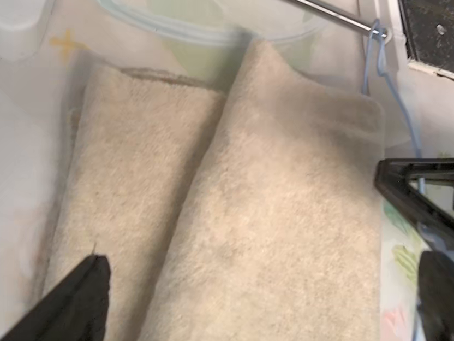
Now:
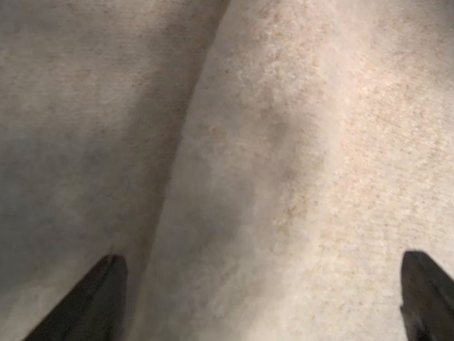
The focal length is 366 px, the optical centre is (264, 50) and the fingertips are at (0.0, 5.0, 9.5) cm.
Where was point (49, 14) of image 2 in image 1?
[132, 154]
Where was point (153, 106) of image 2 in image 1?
[171, 198]
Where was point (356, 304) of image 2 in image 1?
[284, 328]
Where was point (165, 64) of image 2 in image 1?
[178, 177]
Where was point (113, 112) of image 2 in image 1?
[154, 198]
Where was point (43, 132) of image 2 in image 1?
[125, 204]
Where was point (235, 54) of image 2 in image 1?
[207, 169]
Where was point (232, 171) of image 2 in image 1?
[202, 223]
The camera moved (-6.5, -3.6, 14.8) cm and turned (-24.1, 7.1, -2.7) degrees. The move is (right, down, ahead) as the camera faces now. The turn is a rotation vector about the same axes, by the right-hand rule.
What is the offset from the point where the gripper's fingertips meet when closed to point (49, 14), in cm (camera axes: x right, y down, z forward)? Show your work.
Match in image 1: (132, 154)
Lens distortion: small, but non-square pixels can throw off triangulation
Estimated depth: about 10.3 cm
Right of the camera = (x - centre x) * depth / focal length = (49 - 264) * 10.3 / 366 = -6.1 cm
Down from the camera = (y - centre y) * depth / focal length = (14 - 50) * 10.3 / 366 = -1.0 cm
Offset = (right, down, depth) - fingertips = (-6.1, -1.0, 10.3) - (0.0, 5.0, 9.5) = (-6.1, -6.0, 0.8) cm
Would closing now pinch that exact spot? no
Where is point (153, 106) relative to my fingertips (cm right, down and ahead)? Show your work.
Match in image 1: (171, 198)
Lens distortion: small, but non-square pixels can throw off triangulation
Estimated depth: about 11.8 cm
Right of the camera = (x - centre x) * depth / focal length = (153 - 264) * 11.8 / 366 = -3.6 cm
Down from the camera = (y - centre y) * depth / focal length = (106 - 50) * 11.8 / 366 = 1.8 cm
Offset = (right, down, depth) - fingertips = (-3.6, 1.8, 11.8) - (0.0, 5.0, 9.5) = (-3.6, -3.2, 2.3) cm
Would closing now pinch that exact spot? no
